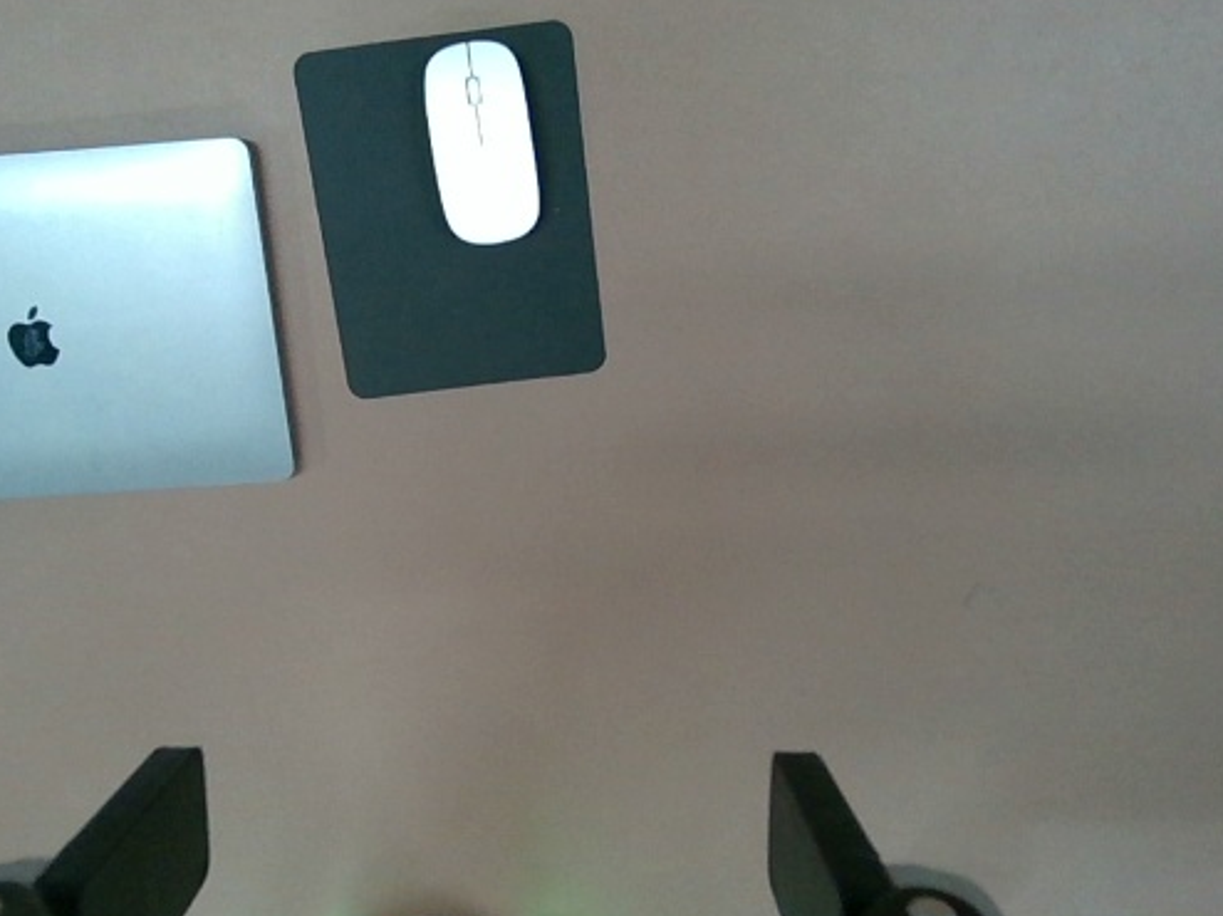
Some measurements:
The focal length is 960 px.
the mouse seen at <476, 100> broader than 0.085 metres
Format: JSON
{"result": false}
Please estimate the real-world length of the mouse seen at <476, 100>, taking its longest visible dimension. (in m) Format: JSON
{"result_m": 0.114}
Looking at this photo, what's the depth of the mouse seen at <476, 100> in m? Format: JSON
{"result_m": 0.550}
